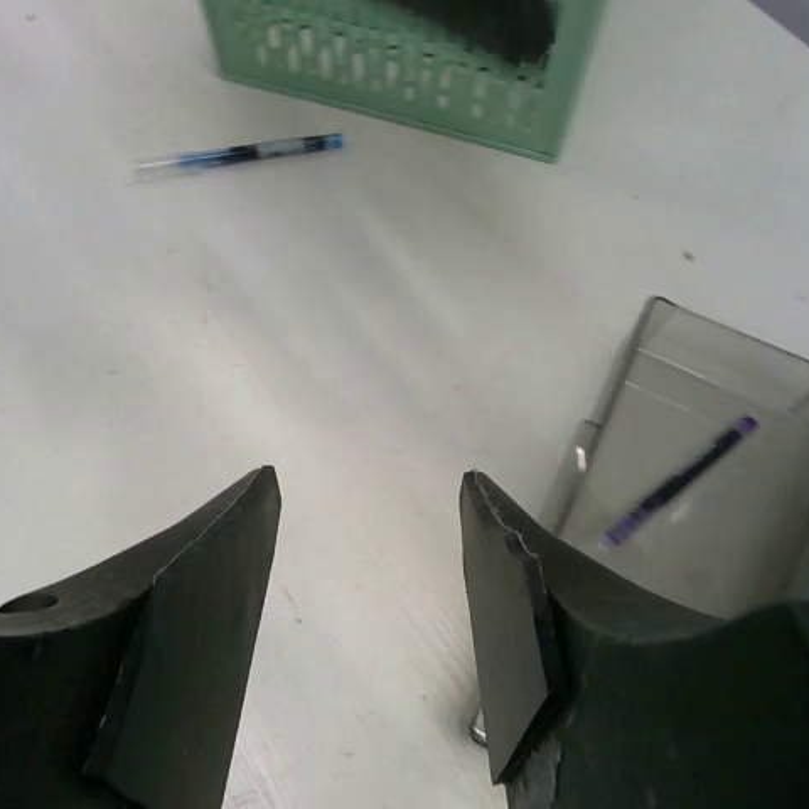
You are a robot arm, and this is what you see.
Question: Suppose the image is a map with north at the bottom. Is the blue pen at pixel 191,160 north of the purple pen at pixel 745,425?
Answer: no

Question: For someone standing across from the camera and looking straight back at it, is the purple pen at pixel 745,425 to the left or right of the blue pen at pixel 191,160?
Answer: left

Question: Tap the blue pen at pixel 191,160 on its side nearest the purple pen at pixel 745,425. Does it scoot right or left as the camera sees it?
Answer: left

